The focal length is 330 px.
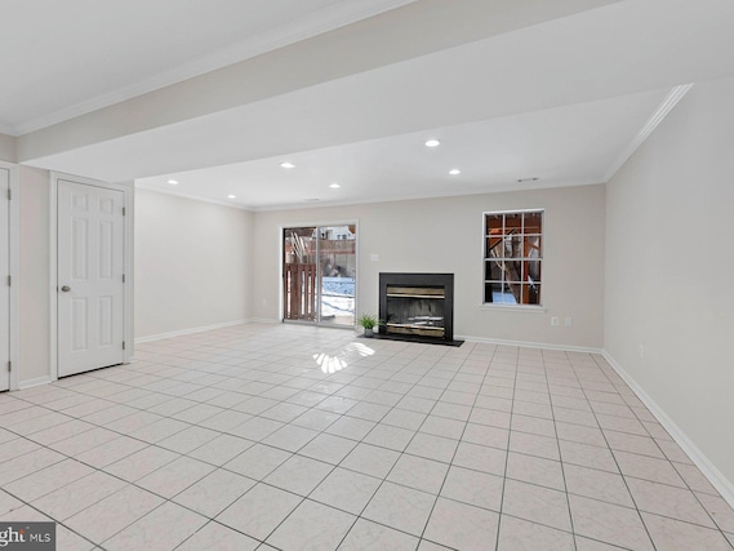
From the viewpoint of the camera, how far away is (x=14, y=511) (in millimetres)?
1715

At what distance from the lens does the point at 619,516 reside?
161 cm

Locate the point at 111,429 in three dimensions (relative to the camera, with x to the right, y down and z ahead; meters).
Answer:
(-1.90, 1.15, 2.57)

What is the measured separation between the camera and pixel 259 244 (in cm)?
758

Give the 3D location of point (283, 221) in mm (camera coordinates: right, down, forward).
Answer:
(-1795, -1175, 7310)

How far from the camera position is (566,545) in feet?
4.74

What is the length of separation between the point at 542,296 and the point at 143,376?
5.39 m

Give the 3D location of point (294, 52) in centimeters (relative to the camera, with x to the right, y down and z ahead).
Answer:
(-40, -125, 188)

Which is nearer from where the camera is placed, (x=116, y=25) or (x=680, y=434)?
(x=116, y=25)

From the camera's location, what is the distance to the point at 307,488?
186cm

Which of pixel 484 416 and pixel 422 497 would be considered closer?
pixel 422 497

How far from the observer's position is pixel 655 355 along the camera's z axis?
2.76 metres

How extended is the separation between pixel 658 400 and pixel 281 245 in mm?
6587

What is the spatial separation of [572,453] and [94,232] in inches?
201

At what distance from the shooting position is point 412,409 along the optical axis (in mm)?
2880

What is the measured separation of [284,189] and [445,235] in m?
2.82

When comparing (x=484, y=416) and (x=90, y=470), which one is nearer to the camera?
(x=90, y=470)

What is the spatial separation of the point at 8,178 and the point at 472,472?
4799 millimetres

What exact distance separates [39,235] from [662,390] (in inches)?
234

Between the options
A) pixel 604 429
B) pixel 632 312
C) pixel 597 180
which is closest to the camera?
pixel 604 429

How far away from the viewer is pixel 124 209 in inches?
166

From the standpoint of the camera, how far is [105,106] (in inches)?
107

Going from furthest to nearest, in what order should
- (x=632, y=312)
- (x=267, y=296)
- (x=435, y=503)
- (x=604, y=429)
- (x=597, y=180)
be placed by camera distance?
1. (x=267, y=296)
2. (x=597, y=180)
3. (x=632, y=312)
4. (x=604, y=429)
5. (x=435, y=503)
